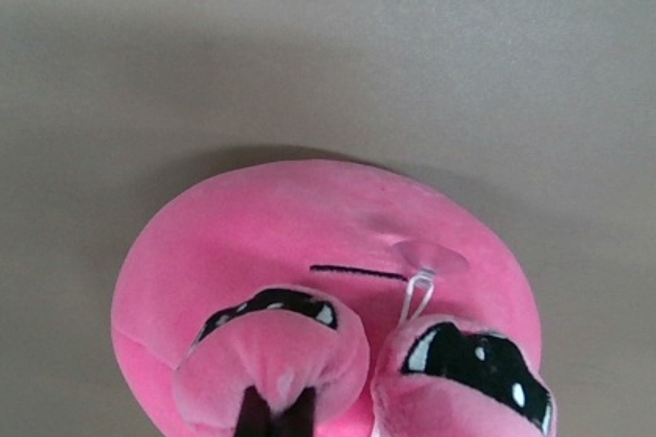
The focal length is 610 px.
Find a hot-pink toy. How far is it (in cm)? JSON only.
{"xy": [344, 269], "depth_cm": 22.6}
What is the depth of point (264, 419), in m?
0.143
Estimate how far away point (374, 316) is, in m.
0.214
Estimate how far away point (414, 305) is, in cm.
21.8
